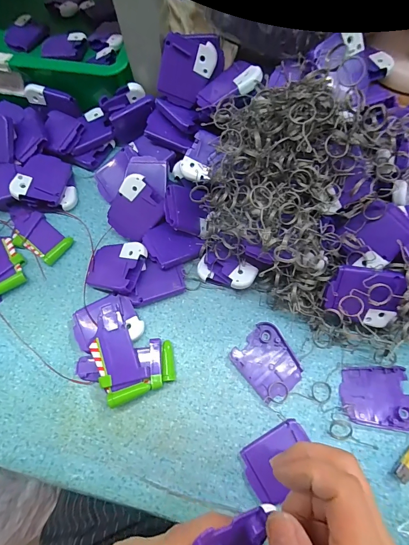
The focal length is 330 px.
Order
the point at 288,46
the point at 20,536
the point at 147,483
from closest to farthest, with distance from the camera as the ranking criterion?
1. the point at 147,483
2. the point at 288,46
3. the point at 20,536

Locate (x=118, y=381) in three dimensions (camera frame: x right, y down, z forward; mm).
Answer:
(-77, 98, 293)

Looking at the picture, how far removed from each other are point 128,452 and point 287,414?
0.471ft

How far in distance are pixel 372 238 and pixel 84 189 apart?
0.315 metres

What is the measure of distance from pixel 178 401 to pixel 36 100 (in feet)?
1.255

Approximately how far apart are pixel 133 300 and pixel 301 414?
188 millimetres

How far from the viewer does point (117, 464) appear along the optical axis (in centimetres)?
28.2

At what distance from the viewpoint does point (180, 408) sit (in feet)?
0.979

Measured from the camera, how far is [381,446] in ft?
0.912

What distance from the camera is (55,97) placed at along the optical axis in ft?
1.284

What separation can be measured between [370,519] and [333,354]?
0.156m

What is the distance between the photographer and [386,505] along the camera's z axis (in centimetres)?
26.3

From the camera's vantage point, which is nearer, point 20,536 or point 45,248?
point 45,248

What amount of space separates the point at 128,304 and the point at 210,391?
0.376 feet

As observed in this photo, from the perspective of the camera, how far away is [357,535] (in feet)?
0.522

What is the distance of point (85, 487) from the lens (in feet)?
0.909

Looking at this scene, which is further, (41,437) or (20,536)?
(20,536)

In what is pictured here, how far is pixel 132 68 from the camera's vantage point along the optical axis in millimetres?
357

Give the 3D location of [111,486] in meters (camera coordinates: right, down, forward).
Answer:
(-0.079, 0.180, 0.277)

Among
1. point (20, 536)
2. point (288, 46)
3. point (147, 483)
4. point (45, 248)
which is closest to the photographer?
point (147, 483)

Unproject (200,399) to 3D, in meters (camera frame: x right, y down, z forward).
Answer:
(-0.004, 0.116, 0.301)

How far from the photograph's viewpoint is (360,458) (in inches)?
10.90

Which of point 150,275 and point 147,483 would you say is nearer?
point 147,483
